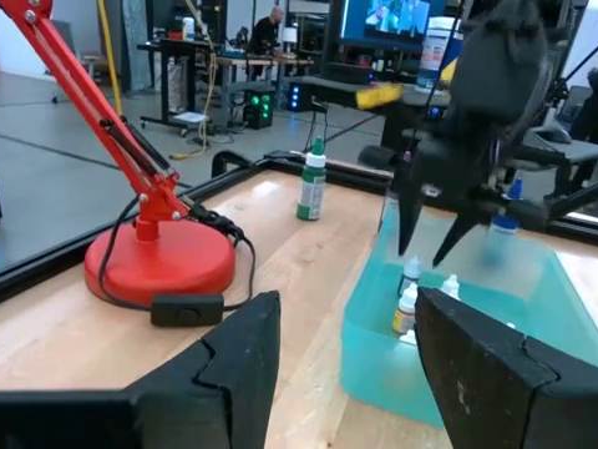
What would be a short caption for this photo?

Robot grippers at a lab workbench

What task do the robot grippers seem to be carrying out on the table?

Sorting small bottles into a bin

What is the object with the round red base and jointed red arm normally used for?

It is normally used to shine adjustable light on a work area.

Can you see whether the lamp @ x=161, y=260 or the spot at x=229, y=410 is farther from the camera?

lamp @ x=161, y=260

